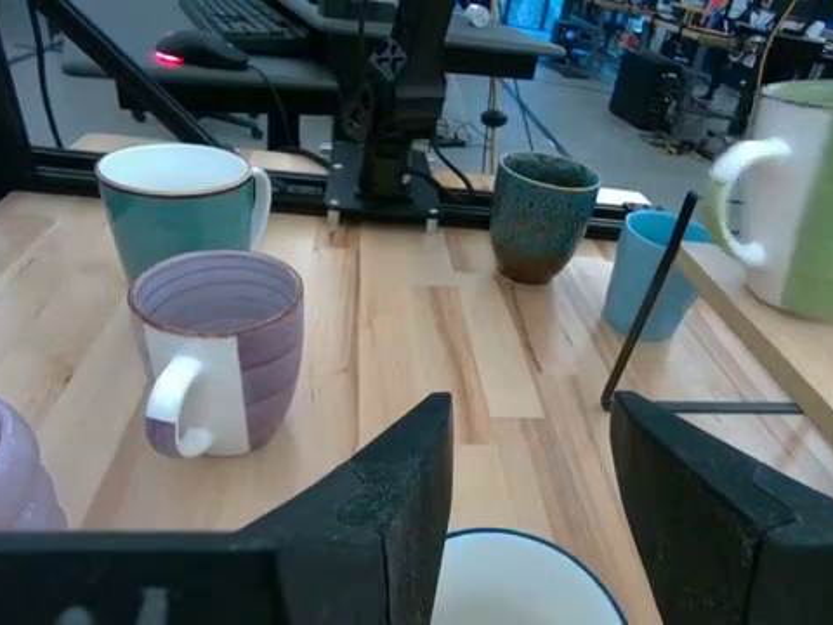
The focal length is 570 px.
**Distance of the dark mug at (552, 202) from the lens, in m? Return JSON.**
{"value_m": 0.510}

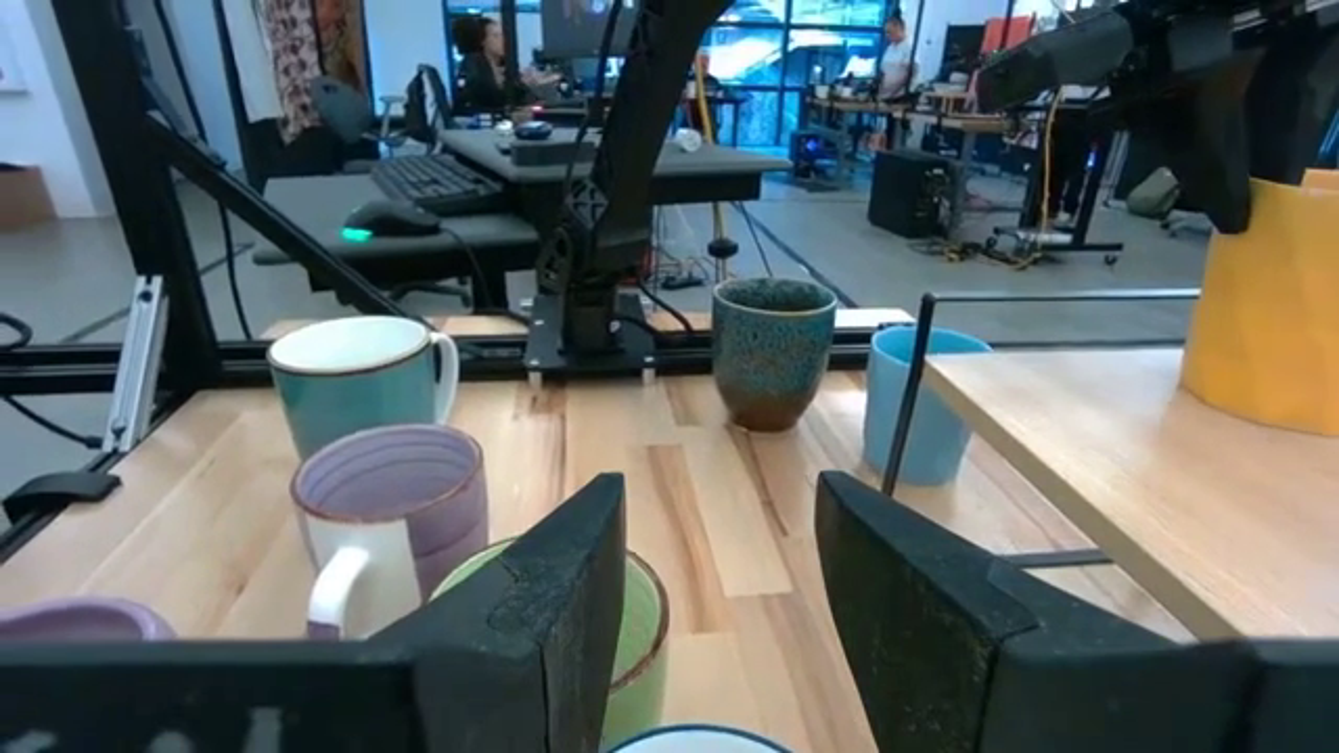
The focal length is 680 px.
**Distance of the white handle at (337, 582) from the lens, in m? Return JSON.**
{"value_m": 0.281}

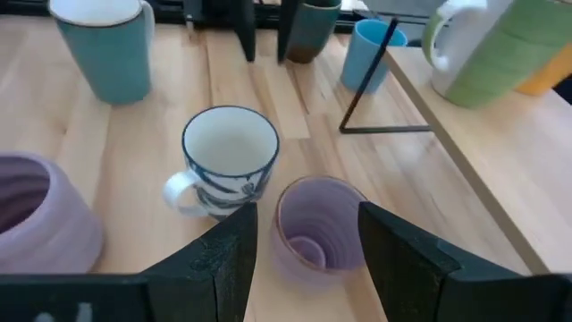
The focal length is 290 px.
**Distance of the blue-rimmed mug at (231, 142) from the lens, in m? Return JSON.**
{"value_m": 0.300}

